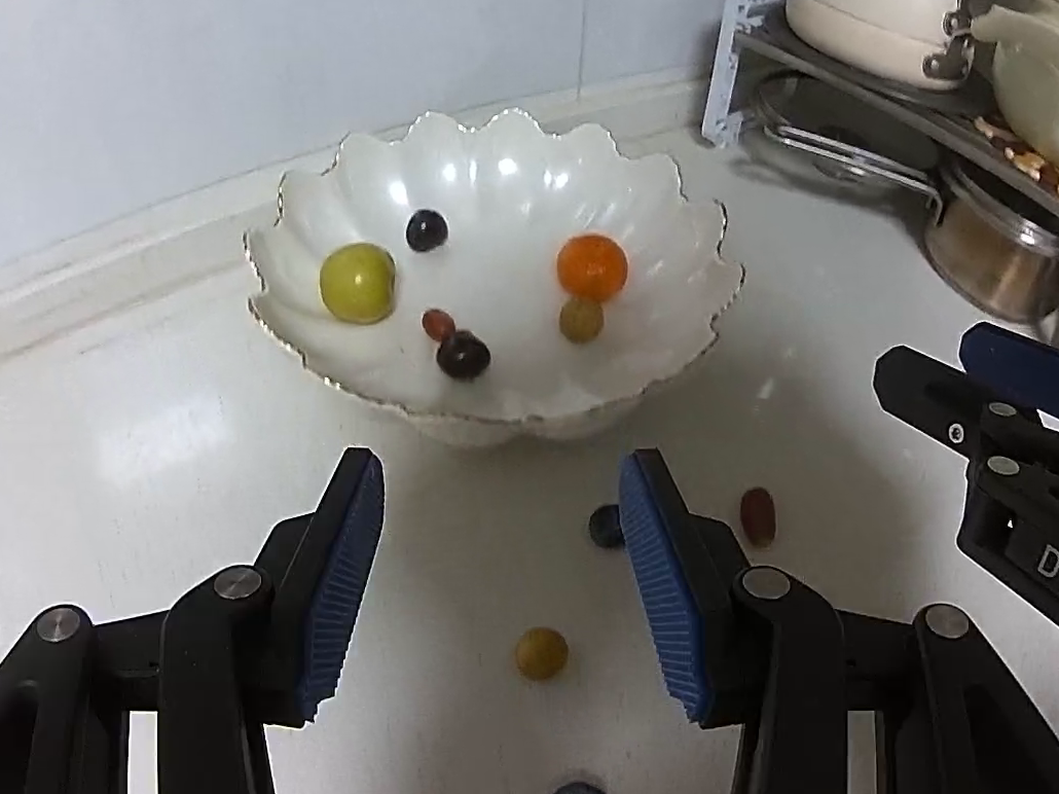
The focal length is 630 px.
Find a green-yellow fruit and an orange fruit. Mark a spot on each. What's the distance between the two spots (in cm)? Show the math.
Green-yellow fruit: at (356, 279), depth ≈ 35.7 cm
Orange fruit: at (590, 265), depth ≈ 38.2 cm
Difference across the image ≈ 13.8 cm
Depth difference = 38.2 - 35.7 = 2.5 cm
Total distance = √(difference across the image² + depth difference²) = √(13.8² + 2.5²) = 14.0 cm
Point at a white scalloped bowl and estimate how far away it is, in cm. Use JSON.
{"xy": [510, 186], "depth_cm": 46.2}
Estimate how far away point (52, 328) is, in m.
0.37
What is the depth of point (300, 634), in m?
0.07
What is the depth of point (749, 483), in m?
0.31
